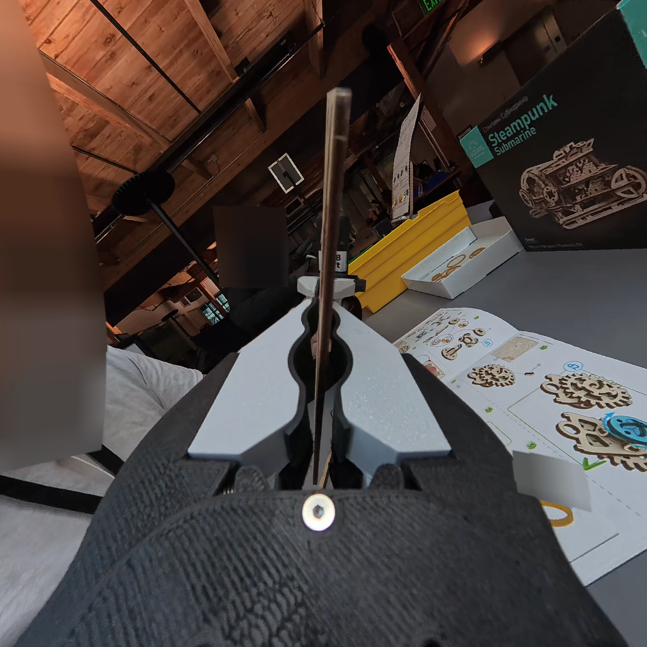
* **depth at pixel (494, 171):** 319 millimeters
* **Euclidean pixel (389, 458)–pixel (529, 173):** 346 millimeters
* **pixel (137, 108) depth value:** 2982 millimeters
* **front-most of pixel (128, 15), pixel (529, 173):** Pixel (529, 173)
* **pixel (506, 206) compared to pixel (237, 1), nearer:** Pixel (506, 206)
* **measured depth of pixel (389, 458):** 64 millimeters
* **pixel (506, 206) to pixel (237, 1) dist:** 3954 millimeters
